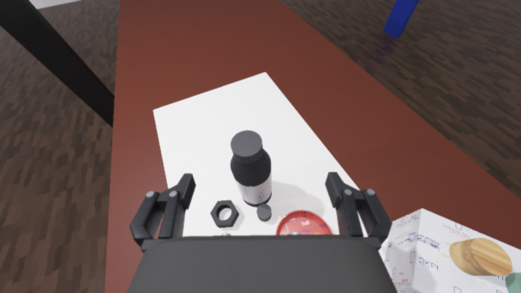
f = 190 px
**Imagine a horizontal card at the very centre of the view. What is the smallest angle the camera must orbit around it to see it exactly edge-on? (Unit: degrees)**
56°

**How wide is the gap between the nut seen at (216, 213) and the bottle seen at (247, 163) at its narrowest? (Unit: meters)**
0.014 m

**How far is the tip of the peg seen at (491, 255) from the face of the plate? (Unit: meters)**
0.024 m

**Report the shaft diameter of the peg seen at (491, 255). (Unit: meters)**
0.027 m

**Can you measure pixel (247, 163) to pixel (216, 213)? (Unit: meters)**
0.113 m

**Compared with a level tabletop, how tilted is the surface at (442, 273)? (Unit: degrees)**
0°

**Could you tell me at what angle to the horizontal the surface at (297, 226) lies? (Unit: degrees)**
0°

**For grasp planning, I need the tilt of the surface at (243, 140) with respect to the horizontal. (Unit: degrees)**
0°

